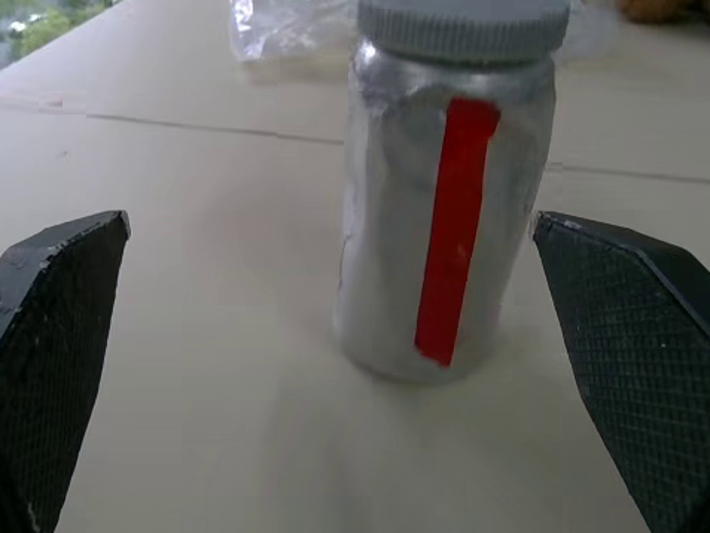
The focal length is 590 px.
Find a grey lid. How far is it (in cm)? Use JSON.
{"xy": [417, 15], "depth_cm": 12.3}
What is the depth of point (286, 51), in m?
0.369
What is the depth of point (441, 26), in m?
0.122
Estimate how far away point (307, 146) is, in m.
0.285
